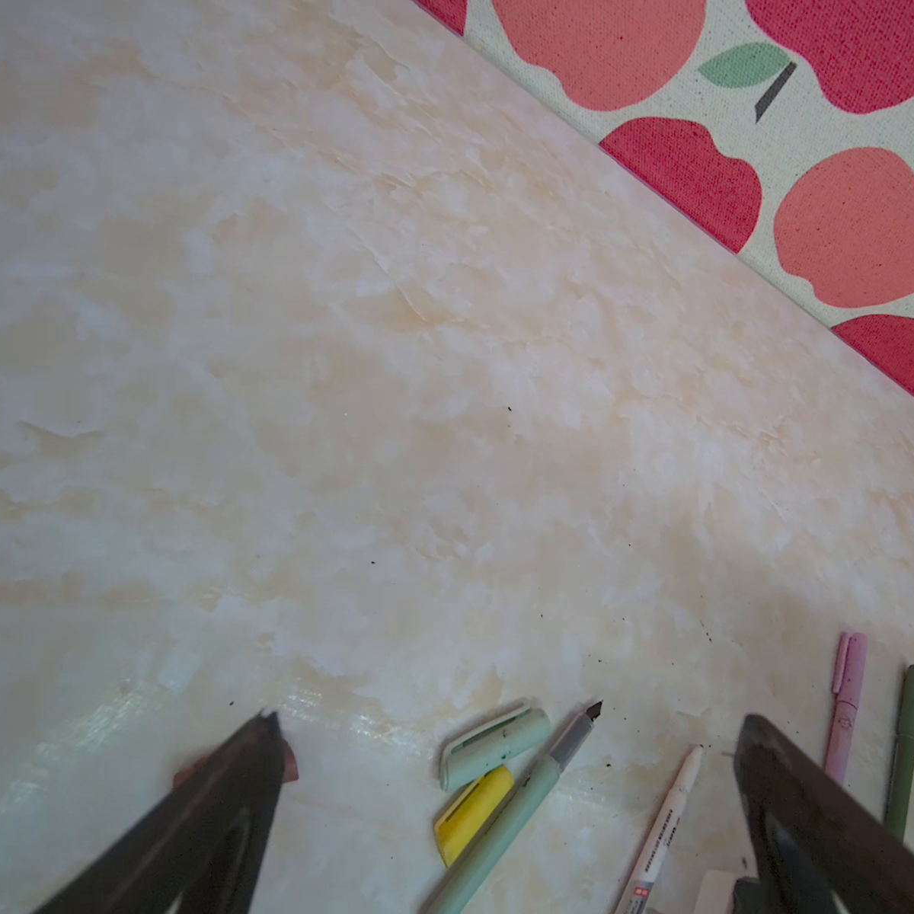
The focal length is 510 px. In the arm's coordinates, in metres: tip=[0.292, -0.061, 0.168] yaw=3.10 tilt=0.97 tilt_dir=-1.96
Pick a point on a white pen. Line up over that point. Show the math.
White pen: pixel (653, 851)
Spot straight below the gripper: (340, 715)
Offset right in the image ≈ 0.166 m
Offset up in the image ≈ -0.064 m
Image right, in the arm's axes = (cos(yaw), sin(yaw)) = (cos(3.10), sin(3.10)) = (-0.999, 0.042)
Image up, in the arm's axes = (-sin(yaw), cos(yaw)) = (-0.042, -0.999)
Move = offset right * image right + offset up * image up = 0.166 * (-0.999, 0.042) + (-0.064) * (-0.042, -0.999) = (-0.163, 0.071) m
Target = tip + move = (0.292, -0.061) + (-0.163, 0.071) = (0.129, 0.010) m
Length of the move = sqrt((-0.163)^2 + 0.071^2) = 0.178 m
Already lined up (within 0.02 m)? 0.178 >= 0.02, so no
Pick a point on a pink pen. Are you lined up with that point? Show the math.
Pink pen: pixel (851, 645)
Spot straight below the gripper: (340, 715)
Offset right in the image ≈ 0.371 m
Offset up in the image ≈ 0.035 m
Image right, in the arm's axes = (cos(yaw), sin(yaw)) = (cos(3.10), sin(3.10)) = (-0.999, 0.042)
Image up, in the arm's axes = (-sin(yaw), cos(yaw)) = (-0.042, -0.999)
Move = offset right * image right + offset up * image up = 0.371 * (-0.999, 0.042) + 0.035 * (-0.042, -0.999) = (-0.372, -0.019) m
Target = tip + move = (0.292, -0.061) + (-0.372, -0.019) = (-0.080, -0.080) m
Length of the move = sqrt((-0.372)^2 + (-0.019)^2) = 0.372 m
Lined up (within 0.02 m)? 0.372 >= 0.02, so no
